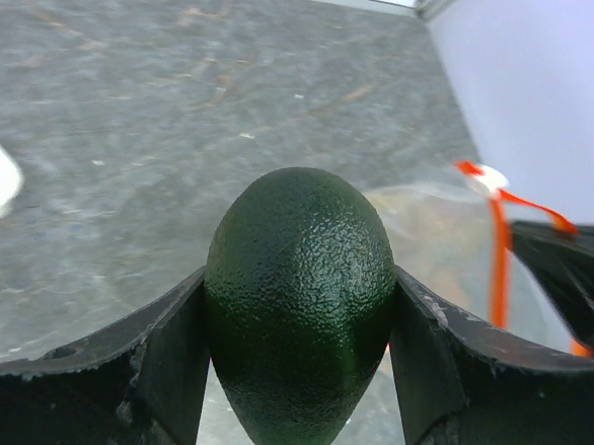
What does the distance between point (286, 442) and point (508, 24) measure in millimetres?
783

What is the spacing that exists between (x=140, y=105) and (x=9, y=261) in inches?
7.43

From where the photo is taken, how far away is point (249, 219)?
0.369ft

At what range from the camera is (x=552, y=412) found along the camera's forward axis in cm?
5.0

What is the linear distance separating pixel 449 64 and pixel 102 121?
0.65 metres

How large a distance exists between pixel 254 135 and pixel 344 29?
0.902 ft

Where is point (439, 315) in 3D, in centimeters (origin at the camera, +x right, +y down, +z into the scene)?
(3.4, 2.2, 9.3)

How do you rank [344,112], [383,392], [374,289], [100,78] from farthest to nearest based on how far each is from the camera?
1. [344,112]
2. [383,392]
3. [100,78]
4. [374,289]

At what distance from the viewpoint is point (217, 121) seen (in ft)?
1.48

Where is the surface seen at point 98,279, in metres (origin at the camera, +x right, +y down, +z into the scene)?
(-0.171, 0.049, 0.344)

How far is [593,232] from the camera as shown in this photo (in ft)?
0.71

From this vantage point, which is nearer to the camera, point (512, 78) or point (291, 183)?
point (291, 183)

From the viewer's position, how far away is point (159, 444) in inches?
3.39

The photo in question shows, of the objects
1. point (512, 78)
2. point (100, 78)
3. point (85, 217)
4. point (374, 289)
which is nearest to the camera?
point (374, 289)

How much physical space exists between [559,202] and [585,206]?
3.9 cm

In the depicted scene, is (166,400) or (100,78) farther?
(100,78)

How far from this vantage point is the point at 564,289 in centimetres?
22.8

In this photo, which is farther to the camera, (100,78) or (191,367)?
(100,78)

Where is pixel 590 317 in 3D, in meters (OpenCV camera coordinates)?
(0.167, 0.054, 0.218)

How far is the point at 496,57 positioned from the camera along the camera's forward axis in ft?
2.29

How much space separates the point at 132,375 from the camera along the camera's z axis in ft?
0.24

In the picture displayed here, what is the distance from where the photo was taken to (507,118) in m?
0.70

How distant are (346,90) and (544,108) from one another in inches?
13.96
